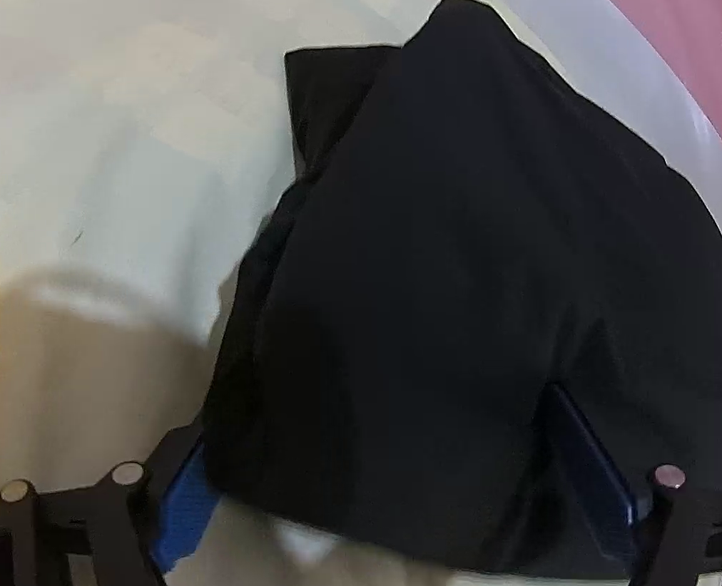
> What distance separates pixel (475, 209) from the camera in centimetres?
12.9
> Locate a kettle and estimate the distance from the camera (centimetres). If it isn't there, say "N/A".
N/A
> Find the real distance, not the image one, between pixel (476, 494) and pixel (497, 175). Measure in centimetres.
9.9
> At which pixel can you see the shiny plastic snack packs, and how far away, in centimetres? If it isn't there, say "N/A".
N/A
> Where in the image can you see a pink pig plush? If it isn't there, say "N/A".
N/A
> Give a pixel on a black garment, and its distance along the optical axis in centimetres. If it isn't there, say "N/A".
(471, 274), 12.2 centimetres
